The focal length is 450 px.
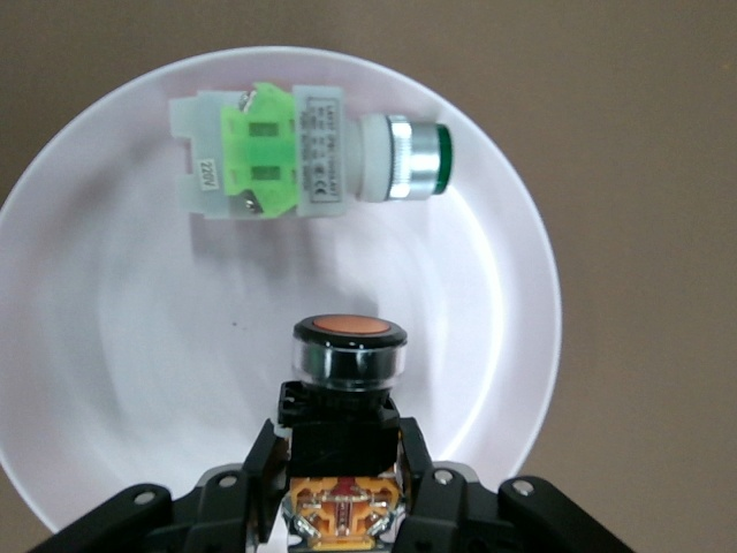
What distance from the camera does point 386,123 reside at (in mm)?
134

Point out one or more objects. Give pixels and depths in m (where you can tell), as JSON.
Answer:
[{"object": "green-and-clear switch", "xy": [302, 154]}, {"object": "orange switch", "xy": [348, 345], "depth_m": 0.130}]

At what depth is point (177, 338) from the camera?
0.153 meters

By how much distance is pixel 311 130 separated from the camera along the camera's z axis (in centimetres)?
13.0

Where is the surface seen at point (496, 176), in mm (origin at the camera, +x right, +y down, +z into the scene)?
(45, -36, 159)

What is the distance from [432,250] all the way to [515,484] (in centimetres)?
8.5

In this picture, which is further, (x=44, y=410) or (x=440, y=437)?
(x=440, y=437)

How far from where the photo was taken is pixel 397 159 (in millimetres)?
135

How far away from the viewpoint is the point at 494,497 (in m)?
0.112

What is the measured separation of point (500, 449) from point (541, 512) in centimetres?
7.3

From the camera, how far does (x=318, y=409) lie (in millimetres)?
135

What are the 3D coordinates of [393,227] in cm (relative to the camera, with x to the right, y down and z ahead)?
(0.8, -1.8, 16.3)

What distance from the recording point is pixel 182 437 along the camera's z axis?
0.514 ft

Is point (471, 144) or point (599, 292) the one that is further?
point (599, 292)

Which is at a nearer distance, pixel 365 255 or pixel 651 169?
pixel 365 255

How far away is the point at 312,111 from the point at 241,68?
0.032 m

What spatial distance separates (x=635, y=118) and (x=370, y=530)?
0.601 ft

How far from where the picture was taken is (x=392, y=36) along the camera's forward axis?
158mm
